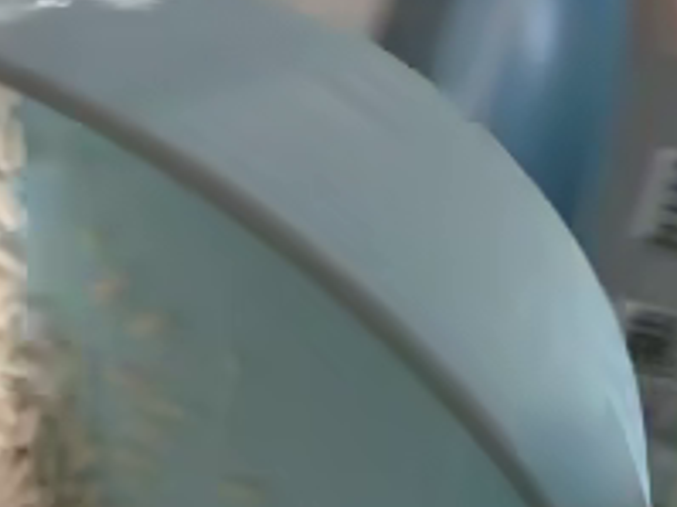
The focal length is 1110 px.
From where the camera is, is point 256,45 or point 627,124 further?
point 627,124

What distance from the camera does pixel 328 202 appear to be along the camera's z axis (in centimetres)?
8.1

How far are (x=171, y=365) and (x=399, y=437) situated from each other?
1.15 inches

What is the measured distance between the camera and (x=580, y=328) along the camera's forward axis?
0.325ft

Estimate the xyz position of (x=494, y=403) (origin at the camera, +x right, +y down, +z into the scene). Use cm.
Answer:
(1.1, 1.0, 7.5)

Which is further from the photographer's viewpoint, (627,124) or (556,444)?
(627,124)

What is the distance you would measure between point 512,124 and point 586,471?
1.533ft

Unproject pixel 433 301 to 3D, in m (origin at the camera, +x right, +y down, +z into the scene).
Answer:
(0.007, 0.003, 0.080)

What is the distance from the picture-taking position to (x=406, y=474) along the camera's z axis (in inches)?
5.41

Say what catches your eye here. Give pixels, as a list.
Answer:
- bowl [321, 318]

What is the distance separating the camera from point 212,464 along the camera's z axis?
14.7 centimetres

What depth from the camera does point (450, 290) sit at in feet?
0.271

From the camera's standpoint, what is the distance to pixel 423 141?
0.100 m

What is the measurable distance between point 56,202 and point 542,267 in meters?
0.063

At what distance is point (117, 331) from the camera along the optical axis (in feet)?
0.473

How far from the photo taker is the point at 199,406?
145mm

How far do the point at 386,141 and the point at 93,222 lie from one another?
0.174 feet
